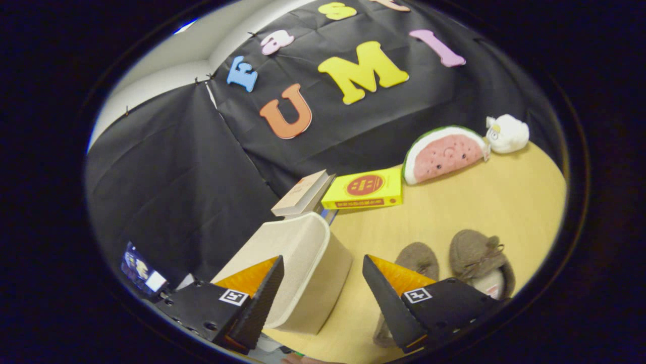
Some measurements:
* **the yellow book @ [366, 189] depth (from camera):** 20 inches
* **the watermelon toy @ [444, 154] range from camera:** 15 inches
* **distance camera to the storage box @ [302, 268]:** 8 inches
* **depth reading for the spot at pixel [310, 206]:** 22 inches
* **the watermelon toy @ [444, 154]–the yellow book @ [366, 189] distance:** 11 inches
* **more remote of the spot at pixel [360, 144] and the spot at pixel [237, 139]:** the spot at pixel [237, 139]
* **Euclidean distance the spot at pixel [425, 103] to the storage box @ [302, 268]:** 33 inches
